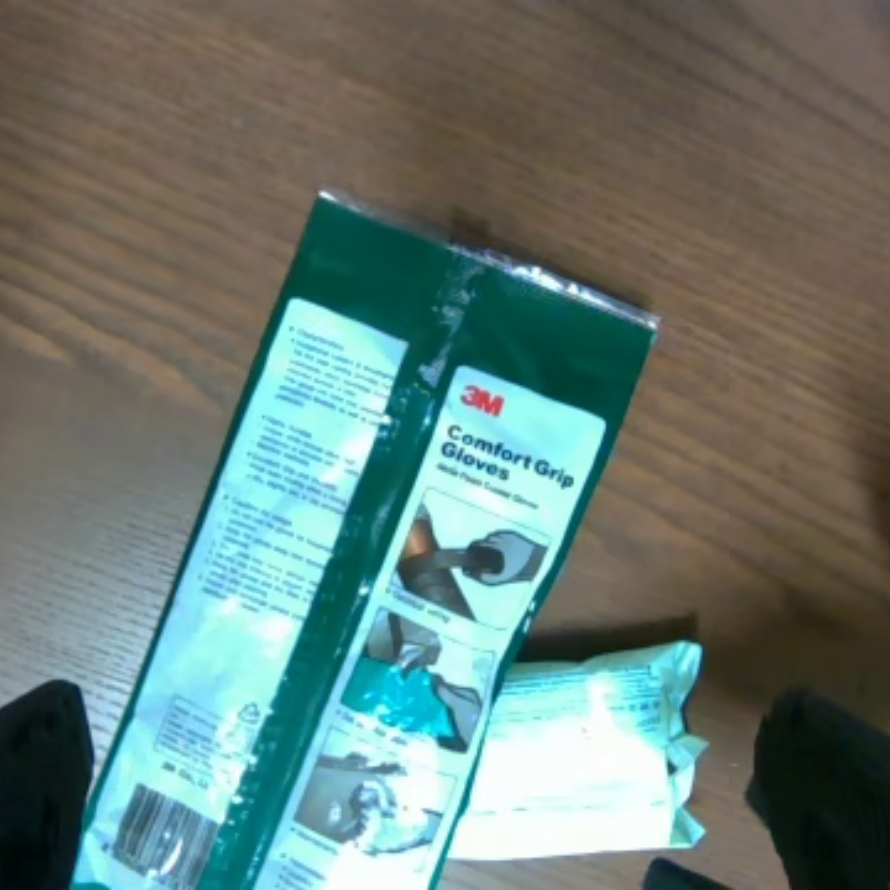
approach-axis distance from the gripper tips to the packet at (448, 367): 0.22 metres
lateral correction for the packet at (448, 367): right
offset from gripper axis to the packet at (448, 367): right 0.01 metres, down 0.04 metres
